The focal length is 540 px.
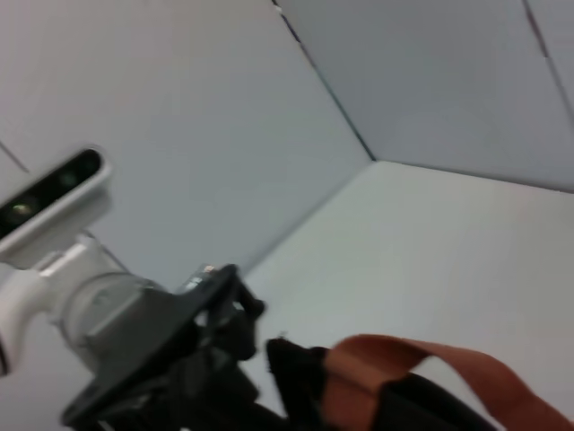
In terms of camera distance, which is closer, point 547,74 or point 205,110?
point 547,74

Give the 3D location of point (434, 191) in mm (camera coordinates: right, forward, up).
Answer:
(186, 716, 33)

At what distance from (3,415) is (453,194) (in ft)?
2.269

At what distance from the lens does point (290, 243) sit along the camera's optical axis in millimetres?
834

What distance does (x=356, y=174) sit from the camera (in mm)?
889

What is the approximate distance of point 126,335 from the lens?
0.953ft

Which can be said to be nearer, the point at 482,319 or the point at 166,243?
the point at 482,319

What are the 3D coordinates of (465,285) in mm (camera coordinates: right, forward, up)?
(175, 552, -69)

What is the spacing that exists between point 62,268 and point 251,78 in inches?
21.33

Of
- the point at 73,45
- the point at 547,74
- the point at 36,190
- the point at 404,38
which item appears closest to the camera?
the point at 36,190

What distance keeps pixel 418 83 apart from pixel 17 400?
69.7cm

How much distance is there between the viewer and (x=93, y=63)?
2.367 feet

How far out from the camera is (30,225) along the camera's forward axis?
0.308m

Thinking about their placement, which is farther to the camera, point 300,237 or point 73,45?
point 300,237

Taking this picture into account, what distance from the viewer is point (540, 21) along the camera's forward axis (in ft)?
1.499

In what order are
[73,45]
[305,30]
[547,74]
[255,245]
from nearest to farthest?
[547,74], [73,45], [305,30], [255,245]

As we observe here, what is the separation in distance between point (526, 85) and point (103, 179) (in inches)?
15.88

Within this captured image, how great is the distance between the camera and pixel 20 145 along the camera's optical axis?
70.7cm

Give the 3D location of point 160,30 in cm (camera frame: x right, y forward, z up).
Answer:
(-18.1, 74.6, 25.4)

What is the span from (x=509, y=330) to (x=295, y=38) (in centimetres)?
54.0

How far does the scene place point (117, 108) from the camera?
0.746 meters

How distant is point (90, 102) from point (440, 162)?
1.568ft

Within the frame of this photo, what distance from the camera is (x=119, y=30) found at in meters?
0.725
